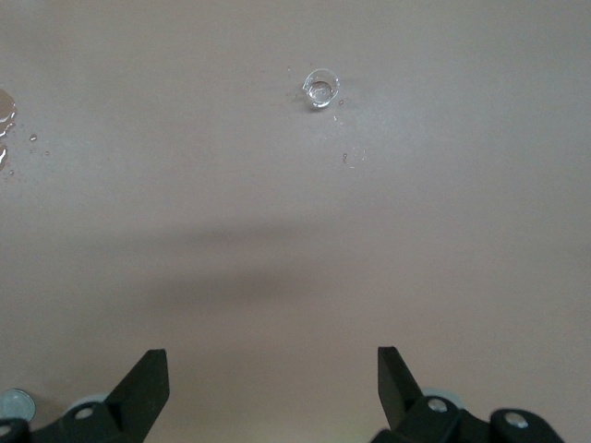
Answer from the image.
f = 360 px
**I'm checking: the spot at pixel (67, 379) further than 110 cm from the camera?**
no

**Estimate how far the spot at pixel (67, 379) lies from the spot at pixel (380, 116) in the physical scene.**
72.3 cm

**Is the distance from the camera to the spot at pixel (82, 348) smaller than the distance from the camera to the spot at pixel (510, 30)?**
no

**Compute the depth of the spot at pixel (331, 118) in camera coordinates.**
56.7 cm

**How far away does the spot at pixel (368, 421) sit from the point where this was shot?**
64.4 cm

